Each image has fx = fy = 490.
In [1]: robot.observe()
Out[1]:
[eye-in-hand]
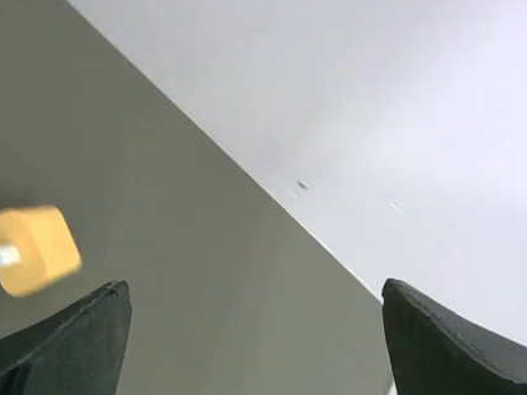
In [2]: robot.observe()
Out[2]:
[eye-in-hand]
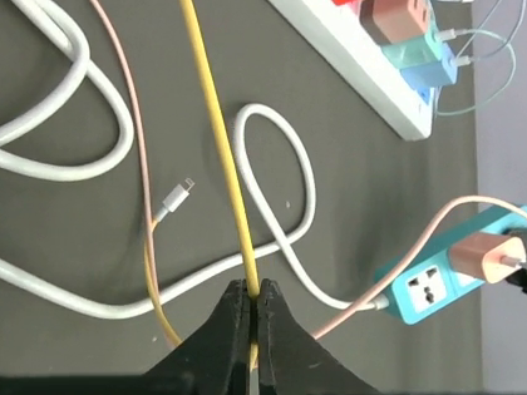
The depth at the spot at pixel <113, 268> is 26.0 centimetres.
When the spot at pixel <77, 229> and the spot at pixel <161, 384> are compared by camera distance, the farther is the spot at pixel <77, 229>.
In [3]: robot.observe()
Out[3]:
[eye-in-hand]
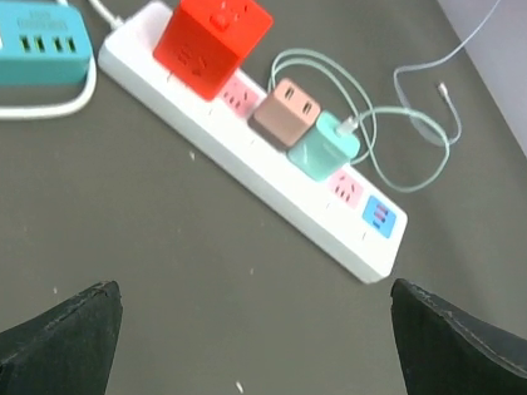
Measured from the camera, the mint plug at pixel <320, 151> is 39.8 centimetres away.
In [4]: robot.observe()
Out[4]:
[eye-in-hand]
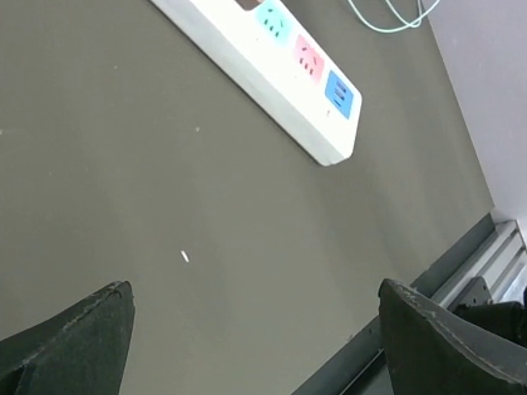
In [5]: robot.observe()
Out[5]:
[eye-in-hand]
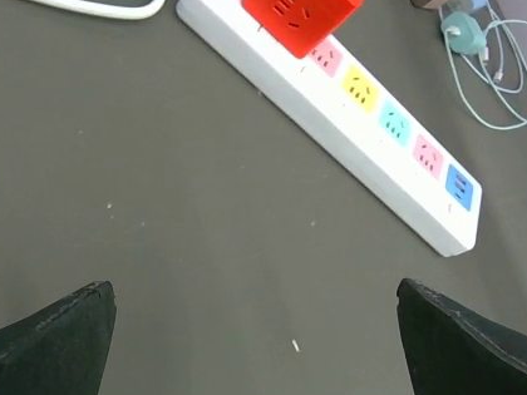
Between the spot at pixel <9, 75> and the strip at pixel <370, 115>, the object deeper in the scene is the strip at pixel <370, 115>.
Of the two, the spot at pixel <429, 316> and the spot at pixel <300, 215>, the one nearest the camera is the spot at pixel <429, 316>.
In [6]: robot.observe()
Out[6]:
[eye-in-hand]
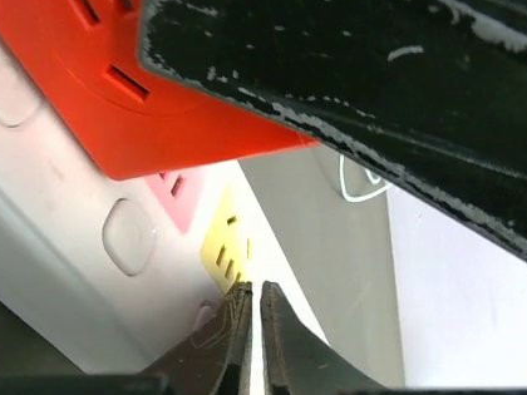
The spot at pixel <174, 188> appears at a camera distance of 13.3 centimetres.
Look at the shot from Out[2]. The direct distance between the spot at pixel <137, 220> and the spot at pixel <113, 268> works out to 3.1 centimetres.
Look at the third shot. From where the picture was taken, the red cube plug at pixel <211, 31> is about 35.3 centimetres away.
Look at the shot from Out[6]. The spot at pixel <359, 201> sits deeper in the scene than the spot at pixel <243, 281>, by 30.9 centimetres.
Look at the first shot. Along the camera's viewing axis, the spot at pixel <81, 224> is 32.1 centimetres out.
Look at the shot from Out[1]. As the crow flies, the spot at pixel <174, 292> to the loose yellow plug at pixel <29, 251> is 12.7 centimetres.
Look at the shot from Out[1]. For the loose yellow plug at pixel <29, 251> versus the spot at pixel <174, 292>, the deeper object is the spot at pixel <174, 292>.
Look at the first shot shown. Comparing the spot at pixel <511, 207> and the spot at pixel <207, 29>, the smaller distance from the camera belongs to the spot at pixel <207, 29>.
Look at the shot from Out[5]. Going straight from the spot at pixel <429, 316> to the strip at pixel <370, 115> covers 28.7 centimetres.
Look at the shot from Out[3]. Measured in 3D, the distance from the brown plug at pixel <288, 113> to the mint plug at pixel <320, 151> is 4.1 centimetres.
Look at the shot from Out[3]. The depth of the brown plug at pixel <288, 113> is 38.4 centimetres.
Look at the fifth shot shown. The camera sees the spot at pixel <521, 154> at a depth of 59.8 centimetres.
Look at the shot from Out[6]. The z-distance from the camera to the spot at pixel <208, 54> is 6.8 centimetres.
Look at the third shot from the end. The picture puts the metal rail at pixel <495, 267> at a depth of 66.2 centimetres.
